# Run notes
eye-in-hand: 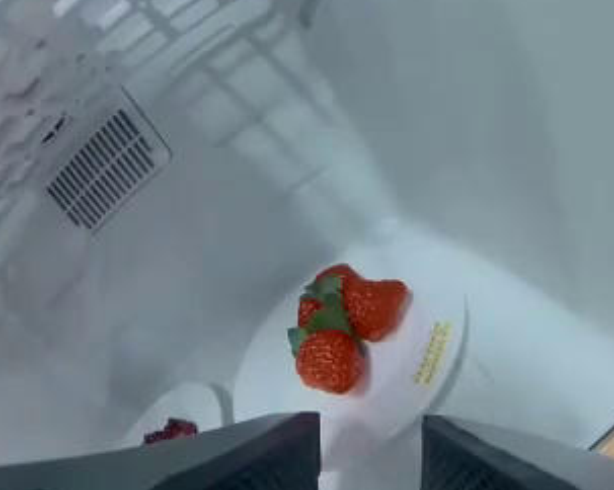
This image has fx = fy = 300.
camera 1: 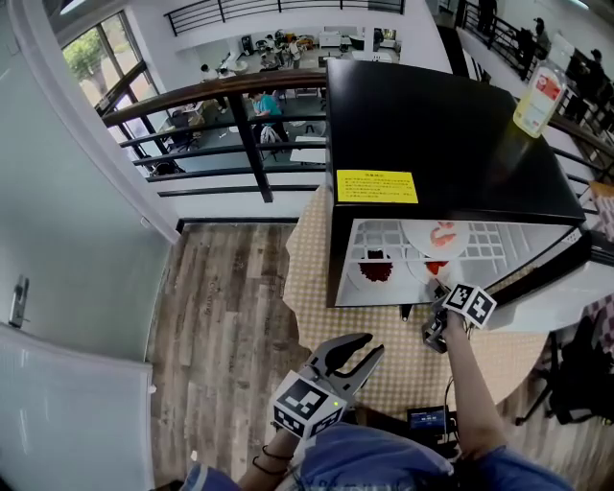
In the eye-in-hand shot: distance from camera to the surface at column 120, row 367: 23.7 cm.
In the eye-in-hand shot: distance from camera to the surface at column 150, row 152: 19.2 cm.
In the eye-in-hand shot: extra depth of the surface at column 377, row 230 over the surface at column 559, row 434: 14.5 cm.
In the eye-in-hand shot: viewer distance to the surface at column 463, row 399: 9.7 cm.
